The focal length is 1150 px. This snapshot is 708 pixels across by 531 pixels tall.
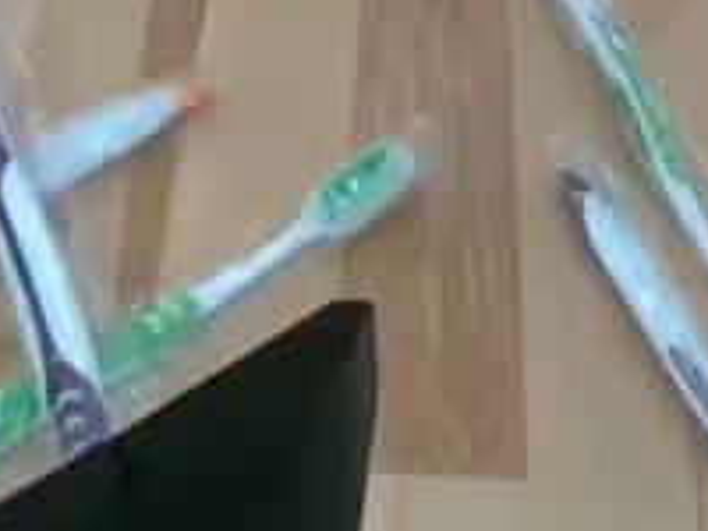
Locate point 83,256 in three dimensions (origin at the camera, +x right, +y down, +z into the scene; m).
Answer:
(-0.063, -0.003, 0.287)

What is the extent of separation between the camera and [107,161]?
0.298m

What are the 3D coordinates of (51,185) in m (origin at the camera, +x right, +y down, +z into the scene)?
(-0.071, -0.020, 0.289)

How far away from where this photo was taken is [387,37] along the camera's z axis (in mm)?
336

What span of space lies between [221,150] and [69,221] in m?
0.042

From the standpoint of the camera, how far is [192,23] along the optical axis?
329 millimetres

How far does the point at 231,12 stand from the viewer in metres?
0.333

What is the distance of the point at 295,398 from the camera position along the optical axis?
8.6 centimetres

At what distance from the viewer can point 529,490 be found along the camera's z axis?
0.888ft

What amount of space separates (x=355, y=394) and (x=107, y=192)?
20.9cm

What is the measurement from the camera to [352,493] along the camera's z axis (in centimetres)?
10.0

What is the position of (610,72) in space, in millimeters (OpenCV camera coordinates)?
(76, -57, 331)

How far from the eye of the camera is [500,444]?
10.85 inches

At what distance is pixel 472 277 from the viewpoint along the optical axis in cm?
29.7

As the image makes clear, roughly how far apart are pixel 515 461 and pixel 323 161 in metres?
0.095

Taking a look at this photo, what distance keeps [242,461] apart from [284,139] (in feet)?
0.792
